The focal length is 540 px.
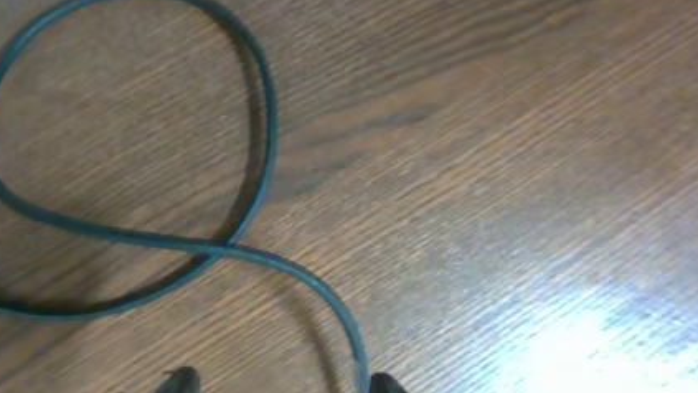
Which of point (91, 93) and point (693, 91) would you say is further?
point (693, 91)

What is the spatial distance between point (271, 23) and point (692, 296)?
18.9 centimetres

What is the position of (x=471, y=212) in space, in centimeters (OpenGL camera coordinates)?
(4.5, -0.6, -20.6)

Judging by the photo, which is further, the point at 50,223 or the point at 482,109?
the point at 482,109

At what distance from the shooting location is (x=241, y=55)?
7.90 inches

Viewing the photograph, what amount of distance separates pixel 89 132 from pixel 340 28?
103 mm

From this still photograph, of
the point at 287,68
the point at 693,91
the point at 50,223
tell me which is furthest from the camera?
the point at 693,91

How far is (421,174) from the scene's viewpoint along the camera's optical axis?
0.20 meters

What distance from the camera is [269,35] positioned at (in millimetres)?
203

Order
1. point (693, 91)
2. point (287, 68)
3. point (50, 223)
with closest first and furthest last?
1. point (50, 223)
2. point (287, 68)
3. point (693, 91)

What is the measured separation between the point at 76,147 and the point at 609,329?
0.21m

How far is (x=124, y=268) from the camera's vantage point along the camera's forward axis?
182 millimetres

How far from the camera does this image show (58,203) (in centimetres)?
18.2

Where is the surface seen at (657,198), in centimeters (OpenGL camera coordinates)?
(11.7, -0.1, -21.9)

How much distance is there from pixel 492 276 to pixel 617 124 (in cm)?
7.9

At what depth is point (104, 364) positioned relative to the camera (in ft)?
0.58

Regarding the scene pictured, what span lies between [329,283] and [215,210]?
0.05m

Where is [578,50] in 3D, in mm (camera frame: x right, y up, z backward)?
(90, 58, -223)

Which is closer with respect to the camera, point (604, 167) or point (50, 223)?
point (50, 223)

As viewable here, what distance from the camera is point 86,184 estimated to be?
7.25 inches

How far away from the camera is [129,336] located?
179 millimetres

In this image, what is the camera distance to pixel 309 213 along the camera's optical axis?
7.71 inches

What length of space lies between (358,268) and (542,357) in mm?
74
